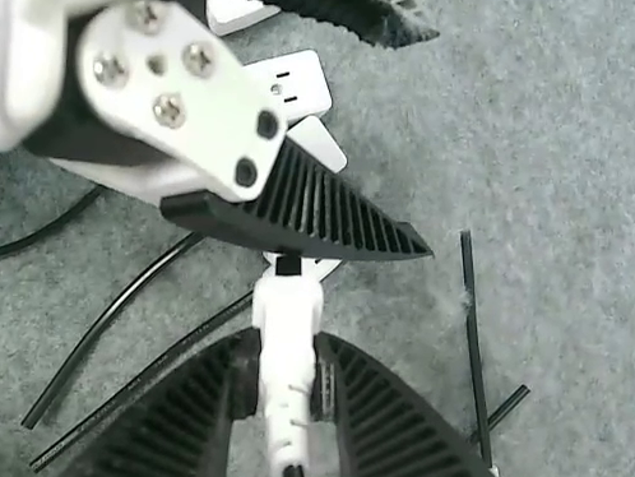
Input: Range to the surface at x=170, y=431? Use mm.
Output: 96
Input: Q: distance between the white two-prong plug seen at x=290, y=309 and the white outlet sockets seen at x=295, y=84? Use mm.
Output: 174
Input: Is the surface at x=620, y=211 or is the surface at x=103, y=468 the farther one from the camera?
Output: surface at x=620, y=211
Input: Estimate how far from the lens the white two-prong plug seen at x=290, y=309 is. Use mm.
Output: 131
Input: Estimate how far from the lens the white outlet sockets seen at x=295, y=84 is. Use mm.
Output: 280
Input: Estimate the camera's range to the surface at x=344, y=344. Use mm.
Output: 126
